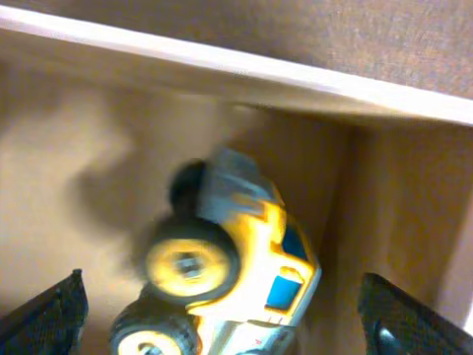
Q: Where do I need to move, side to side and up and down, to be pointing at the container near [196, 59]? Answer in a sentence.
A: Slide 4 mm left and 65 mm up.
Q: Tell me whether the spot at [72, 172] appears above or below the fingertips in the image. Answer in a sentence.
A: In the image, the spot at [72, 172] is above the fingertips.
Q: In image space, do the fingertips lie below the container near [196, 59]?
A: Yes.
